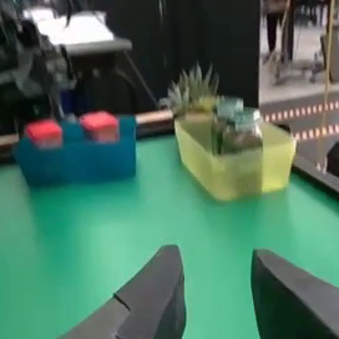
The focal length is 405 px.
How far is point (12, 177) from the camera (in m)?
0.665
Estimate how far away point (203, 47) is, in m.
2.306
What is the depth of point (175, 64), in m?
2.295
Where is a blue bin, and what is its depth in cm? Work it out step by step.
Position in the image: (75, 161)
Opposite edges: (17, 159), (135, 147)
Span in pixels = sqrt((135 - 17)^2 + (159 - 147)^2) = 119 px
True span ≈ 17.4 cm
Distance from the camera = focal length * true span / span in pixels = 405 * 17.4 / 119 = 59.2 cm
